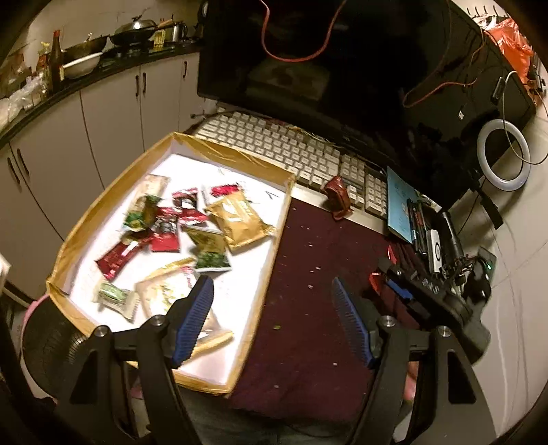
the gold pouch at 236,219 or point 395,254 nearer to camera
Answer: gold pouch at 236,219
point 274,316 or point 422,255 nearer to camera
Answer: point 274,316
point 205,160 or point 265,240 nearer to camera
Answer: point 265,240
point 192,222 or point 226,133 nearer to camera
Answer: point 192,222
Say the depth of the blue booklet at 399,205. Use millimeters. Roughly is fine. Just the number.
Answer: 382
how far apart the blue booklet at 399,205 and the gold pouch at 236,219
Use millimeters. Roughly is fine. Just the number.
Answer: 336
